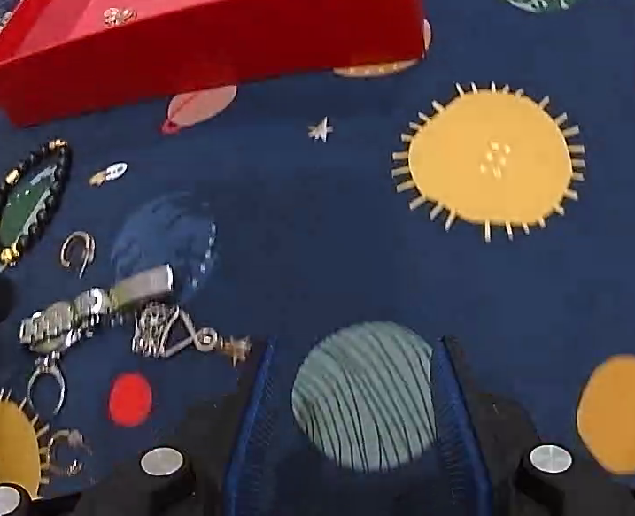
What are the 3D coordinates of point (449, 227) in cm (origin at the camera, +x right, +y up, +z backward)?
(4.5, 1.0, -18.5)

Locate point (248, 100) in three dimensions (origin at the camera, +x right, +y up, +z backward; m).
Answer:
(-0.032, 0.072, -0.243)

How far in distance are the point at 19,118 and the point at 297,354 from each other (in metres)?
0.227

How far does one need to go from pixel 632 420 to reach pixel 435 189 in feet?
0.344

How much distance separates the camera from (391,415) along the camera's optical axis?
0.528 feet

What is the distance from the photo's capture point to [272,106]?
0.237m

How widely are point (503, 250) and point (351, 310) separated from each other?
54mm

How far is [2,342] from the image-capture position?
8.54 inches

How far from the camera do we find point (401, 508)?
0.482ft

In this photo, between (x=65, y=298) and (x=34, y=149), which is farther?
(x=34, y=149)

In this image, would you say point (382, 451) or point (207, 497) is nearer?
point (207, 497)

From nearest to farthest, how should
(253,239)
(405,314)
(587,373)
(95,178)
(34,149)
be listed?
(587,373)
(405,314)
(253,239)
(95,178)
(34,149)

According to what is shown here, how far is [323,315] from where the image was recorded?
0.183 m

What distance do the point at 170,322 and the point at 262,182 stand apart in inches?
2.59

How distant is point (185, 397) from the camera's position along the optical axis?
183mm

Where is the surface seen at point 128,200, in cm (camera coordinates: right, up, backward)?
(-8.4, 2.5, -23.5)

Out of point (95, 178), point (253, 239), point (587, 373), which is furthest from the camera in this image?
point (95, 178)

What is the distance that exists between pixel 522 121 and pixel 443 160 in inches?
1.43

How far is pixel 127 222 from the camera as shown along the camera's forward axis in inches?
8.99

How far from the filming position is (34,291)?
22.5 centimetres

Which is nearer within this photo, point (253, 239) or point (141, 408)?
point (141, 408)

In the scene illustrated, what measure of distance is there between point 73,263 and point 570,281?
0.656ft

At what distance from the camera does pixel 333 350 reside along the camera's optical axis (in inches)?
6.95
